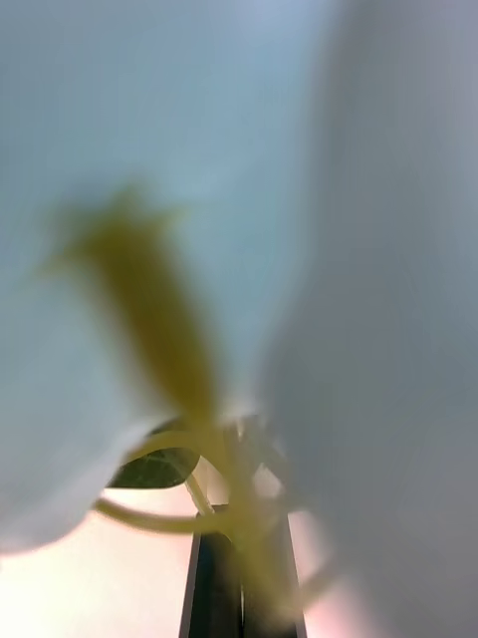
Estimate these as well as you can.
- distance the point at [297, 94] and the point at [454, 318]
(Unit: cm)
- 8.5cm
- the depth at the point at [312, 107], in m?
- 0.122m
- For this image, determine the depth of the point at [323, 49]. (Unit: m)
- 0.117m
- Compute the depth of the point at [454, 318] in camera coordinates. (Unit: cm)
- 12.0cm
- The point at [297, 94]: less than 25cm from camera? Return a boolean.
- true
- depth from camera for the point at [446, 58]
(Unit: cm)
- 10.9cm
